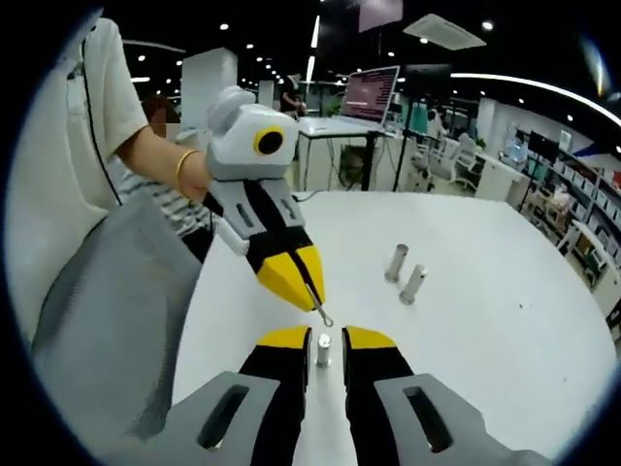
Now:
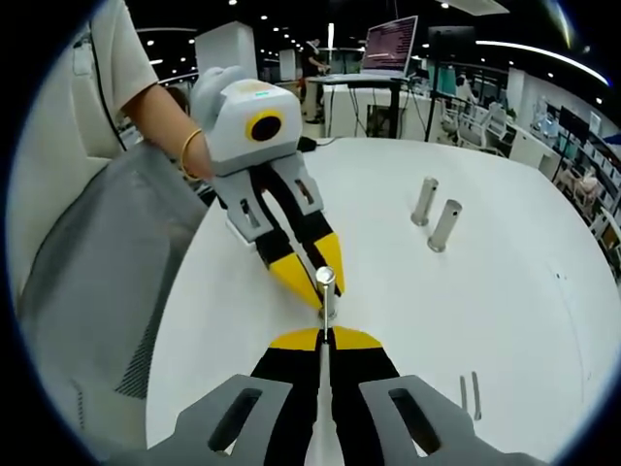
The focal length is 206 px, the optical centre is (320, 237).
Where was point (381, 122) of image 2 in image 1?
[353, 161]
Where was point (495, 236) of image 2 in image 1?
[459, 282]
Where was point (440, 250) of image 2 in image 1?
[409, 303]
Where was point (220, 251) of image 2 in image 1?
[220, 310]
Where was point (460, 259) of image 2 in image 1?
[427, 308]
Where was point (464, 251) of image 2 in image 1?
[431, 301]
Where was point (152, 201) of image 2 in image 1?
[150, 257]
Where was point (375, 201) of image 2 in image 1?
[353, 261]
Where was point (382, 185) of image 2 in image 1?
[359, 244]
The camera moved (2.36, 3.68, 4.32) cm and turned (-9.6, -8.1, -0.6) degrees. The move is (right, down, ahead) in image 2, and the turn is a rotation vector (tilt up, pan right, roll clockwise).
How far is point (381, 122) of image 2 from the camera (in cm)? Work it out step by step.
In image 1: (353, 161)
Lens distortion: too large to triangulate
Estimated depth ≈ 195.1 cm
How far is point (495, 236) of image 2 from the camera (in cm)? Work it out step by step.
In image 1: (459, 282)
Lens distortion: too large to triangulate
Estimated depth ≈ 23.3 cm
